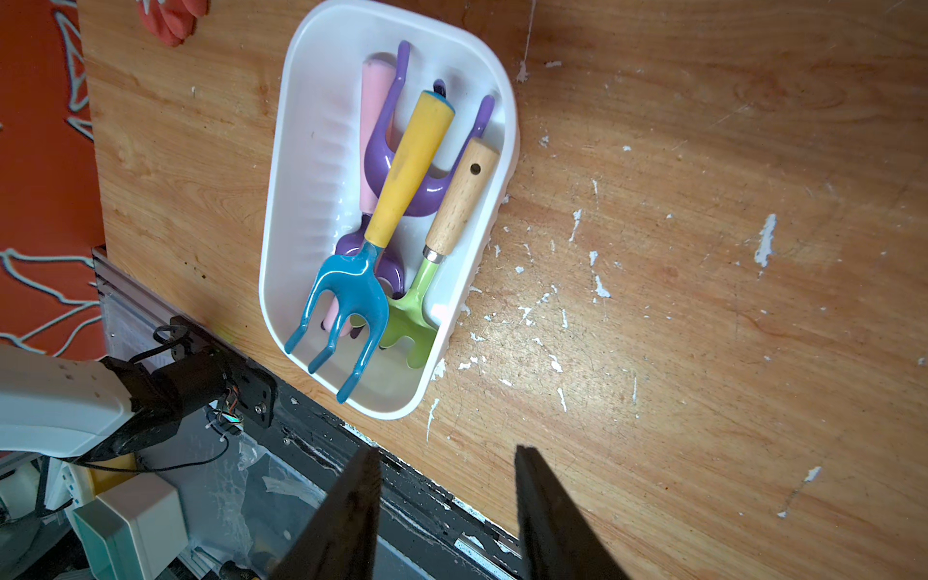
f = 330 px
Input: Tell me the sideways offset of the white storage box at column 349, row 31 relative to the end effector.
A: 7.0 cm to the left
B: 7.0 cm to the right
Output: A: 7.0 cm to the left
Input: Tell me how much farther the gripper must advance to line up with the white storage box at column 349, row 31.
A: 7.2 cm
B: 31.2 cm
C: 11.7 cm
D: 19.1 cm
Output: D: 19.1 cm
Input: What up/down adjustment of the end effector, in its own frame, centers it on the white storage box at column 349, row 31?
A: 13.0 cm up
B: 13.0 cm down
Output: A: 13.0 cm up
